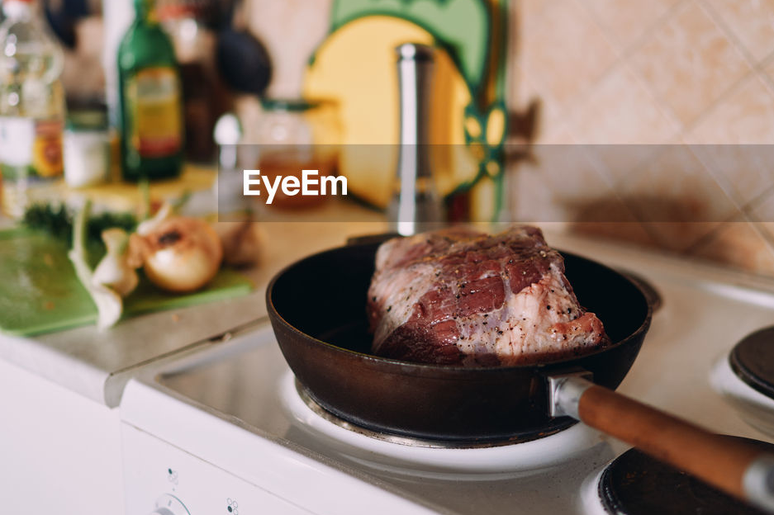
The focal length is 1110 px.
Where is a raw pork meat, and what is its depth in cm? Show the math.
Pixel: (476, 300)
Edges: (370, 290), (599, 319)
Size in the image = √((599 - 370)² + (319 - 290)²) = 231 px
True size ≈ 16.9 cm
Distance = focal length × true size / size in the image = 1110 × 16.9 / 231 = 81.2 cm
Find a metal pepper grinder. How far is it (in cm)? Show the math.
Pixel: (415, 145)
Edges: (413, 233), (415, 44)
Size in the image = √((415 - 413)² + (233 - 44)²) = 189 px
True size ≈ 20.7 cm
Distance = focal length × true size / size in the image = 1110 × 20.7 / 189 = 121.6 cm
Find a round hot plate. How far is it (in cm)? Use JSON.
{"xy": [705, 505], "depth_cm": 71.4}
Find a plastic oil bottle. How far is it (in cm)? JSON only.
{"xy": [28, 106], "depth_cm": 138.6}
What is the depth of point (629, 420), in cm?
67.6
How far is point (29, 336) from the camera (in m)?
0.95
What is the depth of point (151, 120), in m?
1.43
